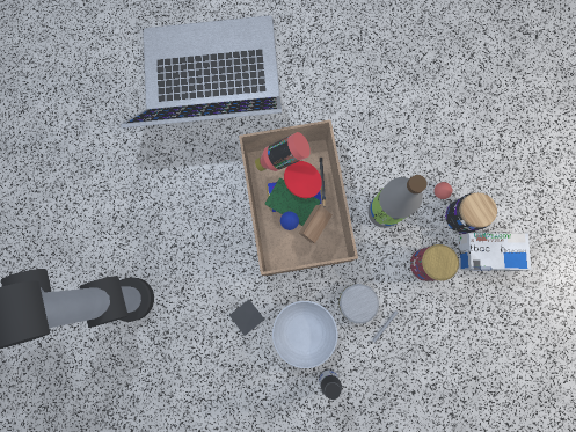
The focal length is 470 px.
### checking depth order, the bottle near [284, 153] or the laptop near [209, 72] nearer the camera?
bottle

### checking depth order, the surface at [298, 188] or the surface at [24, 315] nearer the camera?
surface at [24, 315]

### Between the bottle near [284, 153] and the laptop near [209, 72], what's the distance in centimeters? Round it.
35

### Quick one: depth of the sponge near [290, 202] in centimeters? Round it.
100

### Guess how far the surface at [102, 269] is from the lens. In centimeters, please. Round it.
107

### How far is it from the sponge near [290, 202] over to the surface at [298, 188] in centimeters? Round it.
4

